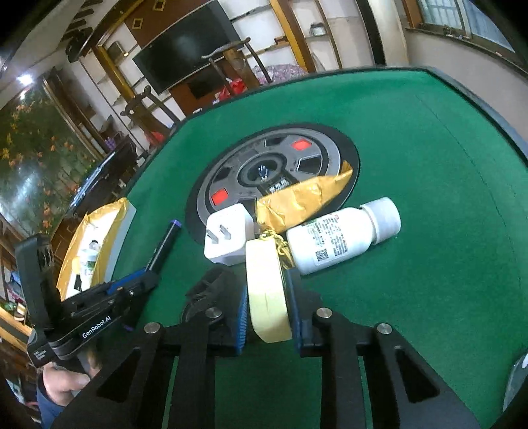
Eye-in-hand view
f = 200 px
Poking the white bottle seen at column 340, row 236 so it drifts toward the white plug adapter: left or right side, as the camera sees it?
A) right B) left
A) right
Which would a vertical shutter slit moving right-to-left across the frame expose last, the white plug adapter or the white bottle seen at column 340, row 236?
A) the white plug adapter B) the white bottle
A) the white plug adapter
